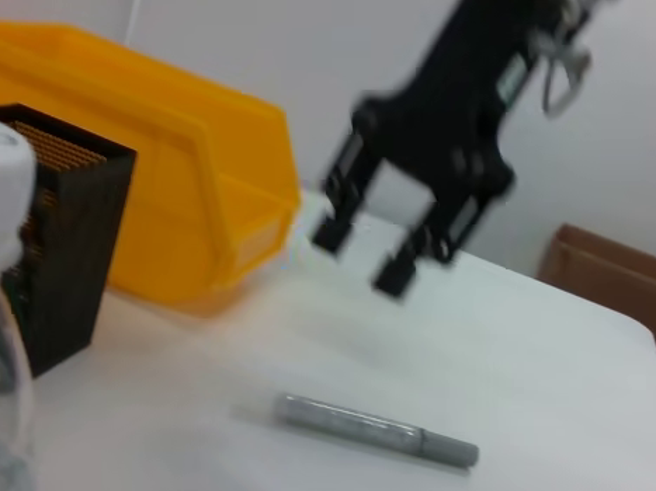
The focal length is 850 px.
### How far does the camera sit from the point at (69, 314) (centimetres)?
40.4

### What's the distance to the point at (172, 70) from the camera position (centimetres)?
59.6

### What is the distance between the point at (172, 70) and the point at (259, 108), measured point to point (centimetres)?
7.1

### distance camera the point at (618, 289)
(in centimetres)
234.1

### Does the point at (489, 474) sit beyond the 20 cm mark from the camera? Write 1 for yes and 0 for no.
1

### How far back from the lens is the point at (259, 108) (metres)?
0.582

